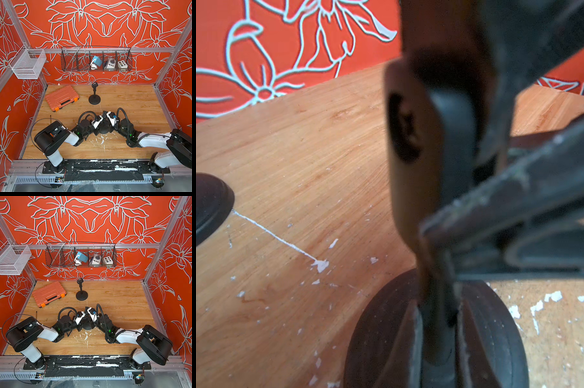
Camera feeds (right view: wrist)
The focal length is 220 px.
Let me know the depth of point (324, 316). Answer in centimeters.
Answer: 17.7 centimeters
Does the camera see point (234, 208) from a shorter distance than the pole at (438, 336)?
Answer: no
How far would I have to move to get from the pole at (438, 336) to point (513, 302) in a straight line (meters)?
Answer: 0.118 meters
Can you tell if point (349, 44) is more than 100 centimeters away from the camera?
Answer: no
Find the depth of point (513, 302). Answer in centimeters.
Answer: 15.5 centimeters
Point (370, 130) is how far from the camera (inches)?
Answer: 14.2 inches
